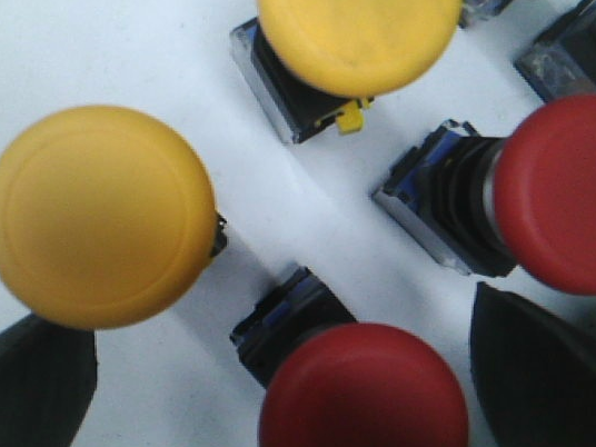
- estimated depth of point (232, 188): 0.167 metres
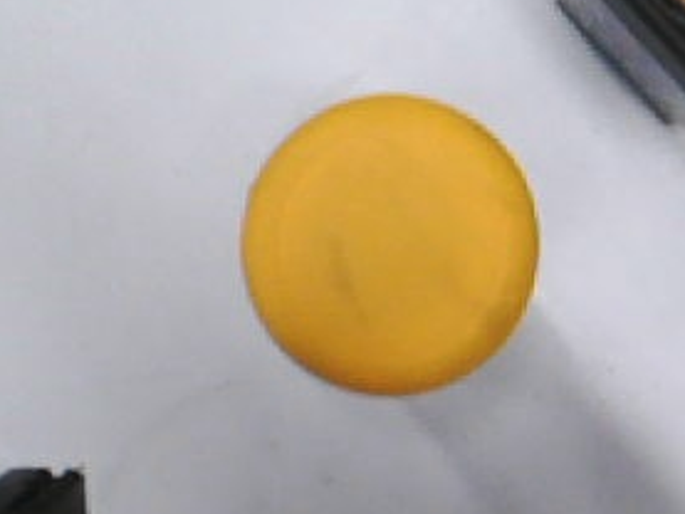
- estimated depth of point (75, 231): 0.230 metres
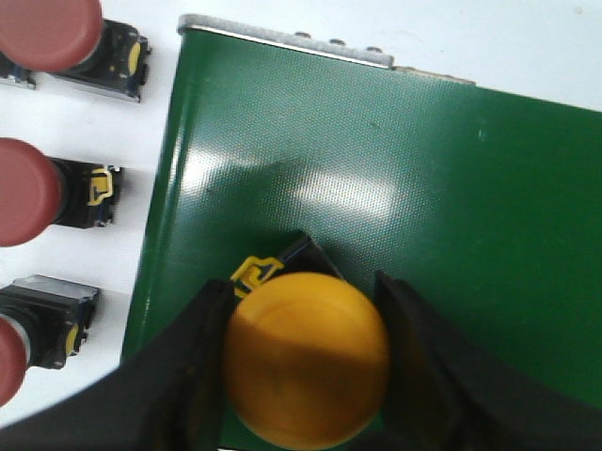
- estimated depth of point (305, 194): 0.172 metres
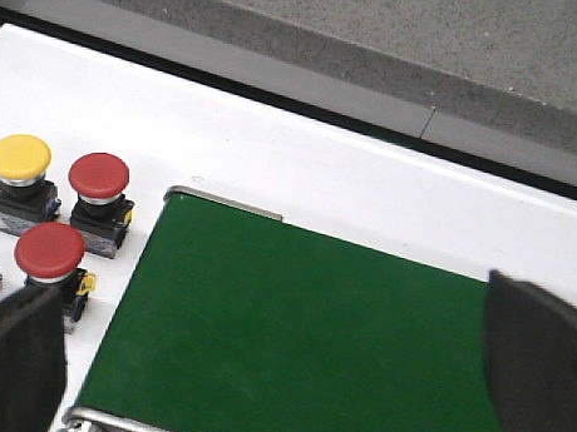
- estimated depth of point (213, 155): 0.525 metres
